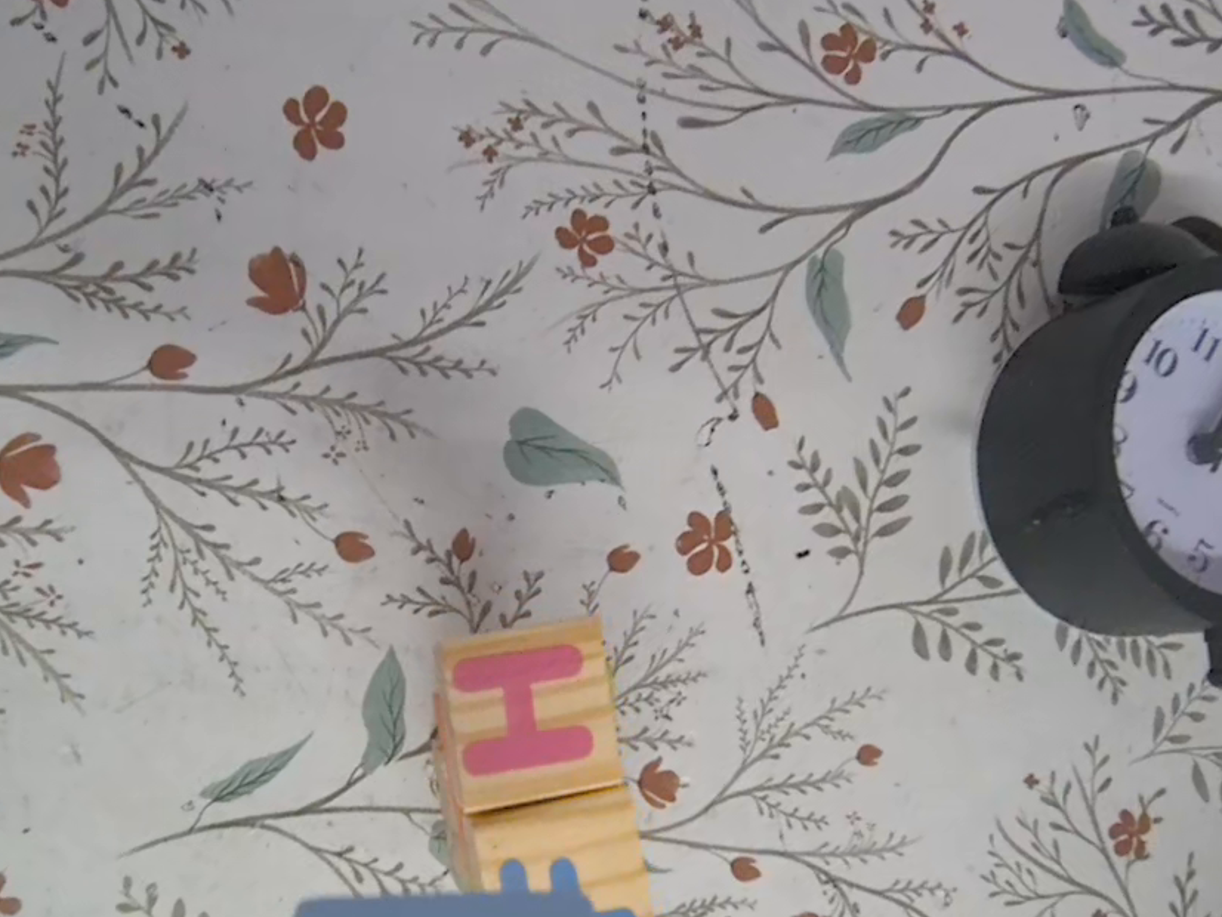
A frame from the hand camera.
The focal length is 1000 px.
Which is longer, physically speaking: the tan block seen at (527,712) or the round black clock?
A) the round black clock
B) the tan block
Answer: A
Seen from the wrist camera, is moving the tan block seen at (527,712) toward the round black clock a move to the right or to the left?
A) right
B) left
Answer: A
quick one: in the image, would the round black clock go down or up to get to the tan block seen at (527,712)?
A) up
B) down
Answer: B
